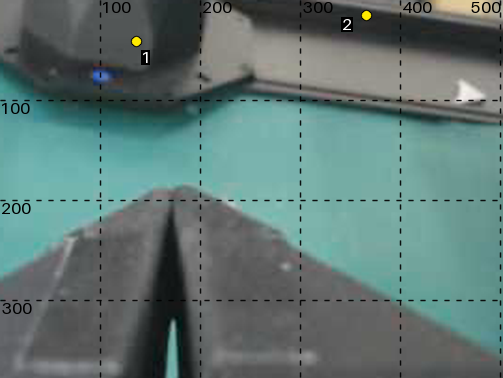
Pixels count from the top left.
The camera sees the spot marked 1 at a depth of 739 mm.
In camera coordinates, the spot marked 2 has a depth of 928 mm.
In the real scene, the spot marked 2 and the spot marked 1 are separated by 249 mm, point to point.
